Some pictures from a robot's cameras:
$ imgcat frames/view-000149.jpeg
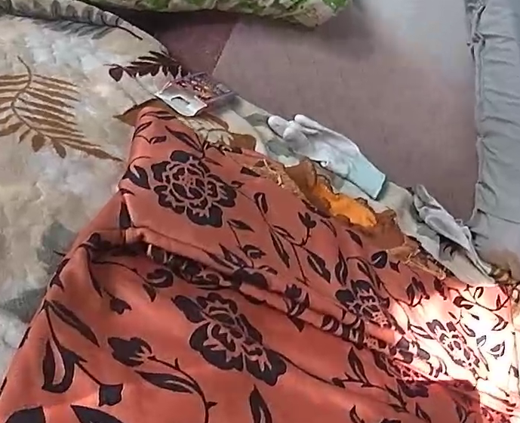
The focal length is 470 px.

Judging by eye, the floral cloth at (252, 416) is 22 centimetres from the camera.
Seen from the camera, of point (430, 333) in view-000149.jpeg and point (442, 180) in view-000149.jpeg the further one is point (442, 180) in view-000149.jpeg.
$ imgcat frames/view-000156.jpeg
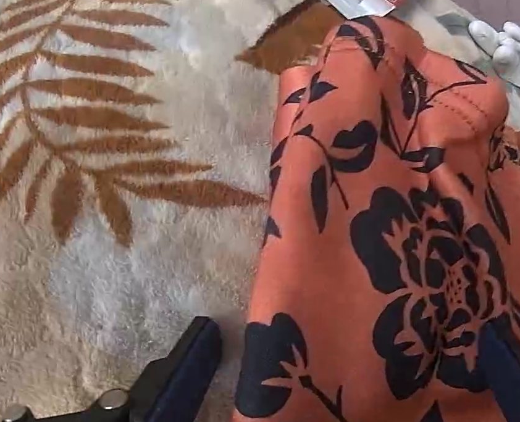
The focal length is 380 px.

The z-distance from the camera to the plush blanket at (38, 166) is 12 centimetres.
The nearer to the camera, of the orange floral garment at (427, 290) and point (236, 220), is the orange floral garment at (427, 290).
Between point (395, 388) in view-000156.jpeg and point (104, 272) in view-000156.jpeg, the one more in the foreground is point (395, 388) in view-000156.jpeg.
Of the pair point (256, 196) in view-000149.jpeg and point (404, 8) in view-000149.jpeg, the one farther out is point (404, 8) in view-000149.jpeg.
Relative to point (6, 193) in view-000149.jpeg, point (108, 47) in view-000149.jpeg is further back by 26 centimetres.
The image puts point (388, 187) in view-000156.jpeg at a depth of 12 centimetres.
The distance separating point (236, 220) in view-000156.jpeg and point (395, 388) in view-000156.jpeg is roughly 8 centimetres.
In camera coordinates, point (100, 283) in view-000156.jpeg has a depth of 12 centimetres.
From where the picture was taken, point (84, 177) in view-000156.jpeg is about 13 centimetres away.
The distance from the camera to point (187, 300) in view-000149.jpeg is 28 centimetres.
